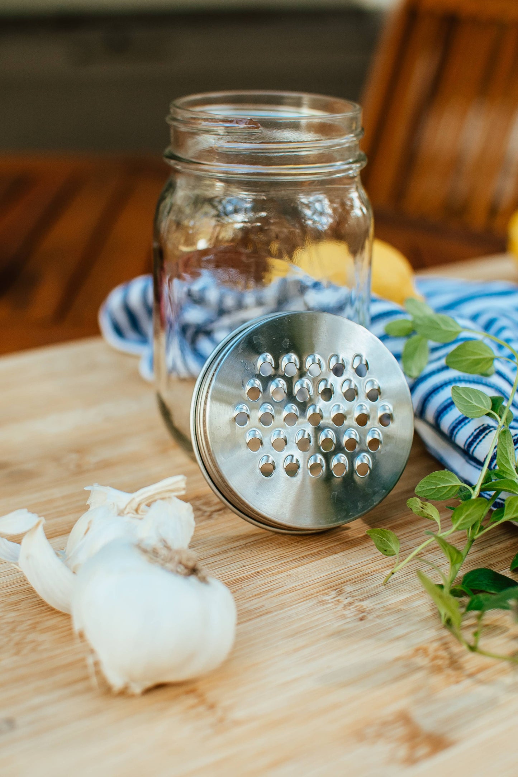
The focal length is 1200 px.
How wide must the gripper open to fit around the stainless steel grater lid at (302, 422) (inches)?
Around 3.3 inches, I'd say.
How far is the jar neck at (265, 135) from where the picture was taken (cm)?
It's about 47.4 centimeters away.
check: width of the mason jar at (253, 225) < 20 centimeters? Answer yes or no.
Yes
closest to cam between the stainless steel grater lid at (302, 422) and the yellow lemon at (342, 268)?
Pretty sure it's the stainless steel grater lid.
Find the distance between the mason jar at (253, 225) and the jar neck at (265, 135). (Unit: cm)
4.0 centimeters
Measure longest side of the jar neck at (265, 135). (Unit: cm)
close to 7.6 centimeters
